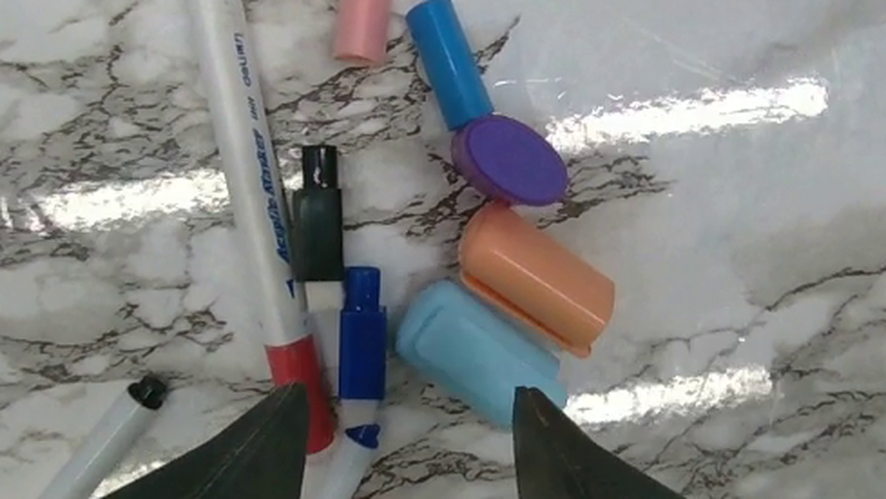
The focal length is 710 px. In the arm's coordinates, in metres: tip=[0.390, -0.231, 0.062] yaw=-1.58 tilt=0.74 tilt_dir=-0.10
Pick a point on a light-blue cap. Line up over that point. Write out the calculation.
Light-blue cap: pixel (477, 351)
Going straight down, the gripper lands at: (406, 370)
Gap right in the image ~ 0.017 m
Gap up in the image ~ 0.006 m
Image right, in the arm's axes = (cos(yaw), sin(yaw)) = (cos(-1.58), sin(-1.58)) = (-0.009, -1.000)
Image up, in the arm's axes = (-sin(yaw), cos(yaw)) = (1.000, -0.009)
Move = gap right * image right + gap up * image up = 0.017 * (-0.009, -1.000) + 0.006 * (1.000, -0.009) = (0.006, -0.017) m
Target = tip + move = (0.390, -0.231) + (0.006, -0.017) = (0.396, -0.248) m
Length of the move = sqrt(0.006**2 + (-0.017)**2) = 0.018 m
Lined up before moving (within 0.02 m)? 0.018 < 0.02, so yes
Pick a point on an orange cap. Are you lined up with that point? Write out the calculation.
Orange cap: pixel (557, 293)
Going straight down, the gripper lands at: (406, 370)
Gap right in the image ~ 0.036 m
Gap up in the image ~ 0.020 m
Image right, in the arm's axes = (cos(yaw), sin(yaw)) = (cos(-1.58), sin(-1.58)) = (-0.009, -1.000)
Image up, in the arm's axes = (-sin(yaw), cos(yaw)) = (1.000, -0.009)
Move = gap right * image right + gap up * image up = 0.036 * (-0.009, -1.000) + 0.020 * (1.000, -0.009) = (0.020, -0.036) m
Target = tip + move = (0.390, -0.231) + (0.020, -0.036) = (0.410, -0.267) m
Length of the move = sqrt(0.020**2 + (-0.036)**2) = 0.041 m
Lined up (within 0.02 m)? 0.041 >= 0.02, so no
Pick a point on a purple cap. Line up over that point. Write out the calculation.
Purple cap: pixel (511, 160)
Going straight down, the gripper lands at: (406, 370)
Gap right in the image ~ 0.023 m
Gap up in the image ~ 0.051 m
Image right, in the arm's axes = (cos(yaw), sin(yaw)) = (cos(-1.58), sin(-1.58)) = (-0.009, -1.000)
Image up, in the arm's axes = (-sin(yaw), cos(yaw)) = (1.000, -0.009)
Move = gap right * image right + gap up * image up = 0.023 * (-0.009, -1.000) + 0.051 * (1.000, -0.009) = (0.051, -0.023) m
Target = tip + move = (0.390, -0.231) + (0.051, -0.023) = (0.441, -0.254) m
Length of the move = sqrt(0.051**2 + (-0.023)**2) = 0.056 m
Lined up before moving (within 0.02 m)? 0.056 >= 0.02, so no
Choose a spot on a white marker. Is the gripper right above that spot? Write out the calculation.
White marker: pixel (254, 205)
Going straight down, the gripper lands at: (406, 370)
Gap right in the image ~ -0.037 m
Gap up in the image ~ 0.042 m
Image right, in the arm's axes = (cos(yaw), sin(yaw)) = (cos(-1.58), sin(-1.58)) = (-0.009, -1.000)
Image up, in the arm's axes = (-sin(yaw), cos(yaw)) = (1.000, -0.009)
Move = gap right * image right + gap up * image up = -0.037 * (-0.009, -1.000) + 0.042 * (1.000, -0.009) = (0.042, 0.037) m
Target = tip + move = (0.390, -0.231) + (0.042, 0.037) = (0.432, -0.194) m
Length of the move = sqrt(0.042**2 + 0.037**2) = 0.056 m
Lined up (within 0.02 m)? 0.056 >= 0.02, so no
